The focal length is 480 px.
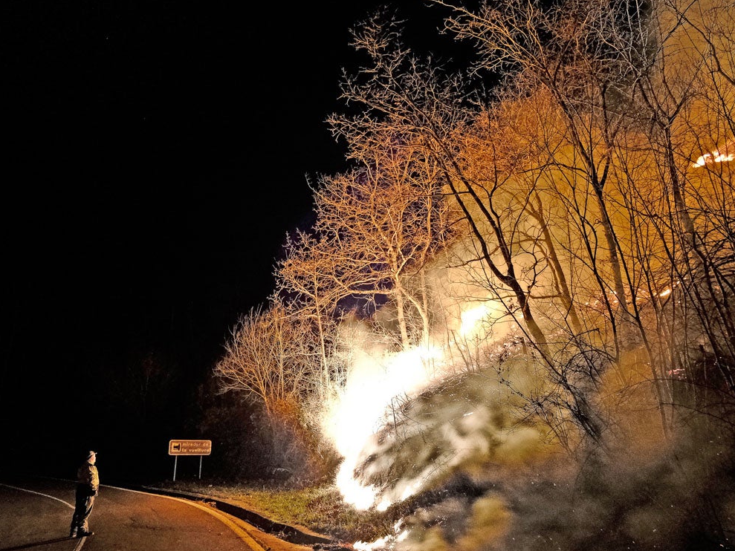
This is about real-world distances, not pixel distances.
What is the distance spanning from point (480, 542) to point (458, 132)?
24.4ft

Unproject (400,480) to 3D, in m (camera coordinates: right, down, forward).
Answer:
(0.61, 3.83, 8.86)

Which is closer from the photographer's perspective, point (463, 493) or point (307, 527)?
point (463, 493)

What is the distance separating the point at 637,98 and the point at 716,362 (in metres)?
3.11

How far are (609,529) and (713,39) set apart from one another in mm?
4971

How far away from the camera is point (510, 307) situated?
21.0ft

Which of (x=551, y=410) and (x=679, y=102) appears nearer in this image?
(x=679, y=102)

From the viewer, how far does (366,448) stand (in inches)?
489

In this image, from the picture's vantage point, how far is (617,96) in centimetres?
593

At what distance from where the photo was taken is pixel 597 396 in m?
5.58

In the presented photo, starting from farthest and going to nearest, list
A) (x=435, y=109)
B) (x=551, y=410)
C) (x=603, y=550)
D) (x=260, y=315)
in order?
(x=260, y=315), (x=435, y=109), (x=551, y=410), (x=603, y=550)

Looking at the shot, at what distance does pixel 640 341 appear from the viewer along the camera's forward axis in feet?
19.0

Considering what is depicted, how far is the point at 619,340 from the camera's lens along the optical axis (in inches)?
214

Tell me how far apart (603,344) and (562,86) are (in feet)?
10.8

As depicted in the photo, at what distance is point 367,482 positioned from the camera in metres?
10.4

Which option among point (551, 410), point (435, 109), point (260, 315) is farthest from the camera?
point (260, 315)

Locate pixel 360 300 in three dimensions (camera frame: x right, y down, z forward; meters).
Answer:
(-0.28, 1.09, 20.79)

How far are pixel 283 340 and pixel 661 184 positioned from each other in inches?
790

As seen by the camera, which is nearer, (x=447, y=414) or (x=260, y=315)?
(x=447, y=414)

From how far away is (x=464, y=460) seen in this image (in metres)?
7.33

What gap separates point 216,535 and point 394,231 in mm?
10028

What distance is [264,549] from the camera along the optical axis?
7.46 meters

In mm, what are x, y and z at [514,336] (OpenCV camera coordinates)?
(3546, 1484, 11562)
